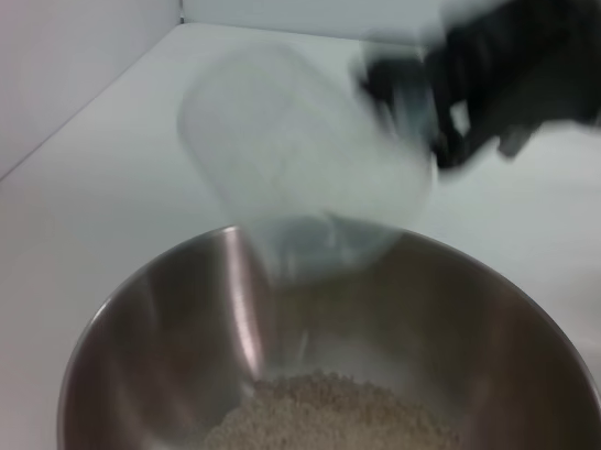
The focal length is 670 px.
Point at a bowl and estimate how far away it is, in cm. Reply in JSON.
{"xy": [425, 324], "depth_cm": 36.3}
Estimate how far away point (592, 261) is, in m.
0.471
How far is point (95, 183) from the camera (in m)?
0.558
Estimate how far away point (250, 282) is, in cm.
37.5
